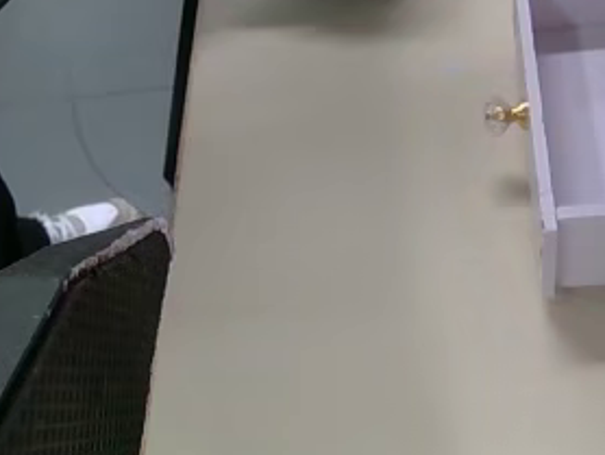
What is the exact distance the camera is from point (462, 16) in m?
0.440

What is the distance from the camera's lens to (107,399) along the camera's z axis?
83mm

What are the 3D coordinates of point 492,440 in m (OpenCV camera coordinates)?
(0.071, 0.079, 0.319)

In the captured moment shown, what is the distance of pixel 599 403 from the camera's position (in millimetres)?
318

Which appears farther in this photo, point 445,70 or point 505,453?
point 445,70

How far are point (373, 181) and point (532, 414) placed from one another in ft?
0.421

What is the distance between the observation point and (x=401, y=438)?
32.6cm

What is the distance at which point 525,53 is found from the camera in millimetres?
348

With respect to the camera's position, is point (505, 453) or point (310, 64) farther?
point (310, 64)

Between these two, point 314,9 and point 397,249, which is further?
point 314,9

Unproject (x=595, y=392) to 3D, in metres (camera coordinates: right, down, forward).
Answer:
(0.111, 0.063, 0.321)

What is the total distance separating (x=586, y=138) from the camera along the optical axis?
0.380m

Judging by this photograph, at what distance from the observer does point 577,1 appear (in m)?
0.384

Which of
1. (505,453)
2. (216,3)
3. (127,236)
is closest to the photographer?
(127,236)

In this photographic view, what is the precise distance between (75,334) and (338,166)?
329mm

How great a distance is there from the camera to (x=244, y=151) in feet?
1.369

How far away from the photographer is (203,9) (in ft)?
1.558

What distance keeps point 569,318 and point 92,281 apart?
28.7cm

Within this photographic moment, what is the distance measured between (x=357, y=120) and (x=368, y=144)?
0.053 ft

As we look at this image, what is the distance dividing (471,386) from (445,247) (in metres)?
0.064

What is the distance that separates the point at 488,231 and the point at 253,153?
4.76 inches

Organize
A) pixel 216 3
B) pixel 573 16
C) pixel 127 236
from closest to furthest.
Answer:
pixel 127 236
pixel 573 16
pixel 216 3

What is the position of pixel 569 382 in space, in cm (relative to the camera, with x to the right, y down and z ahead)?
(10.2, 5.9, 32.5)
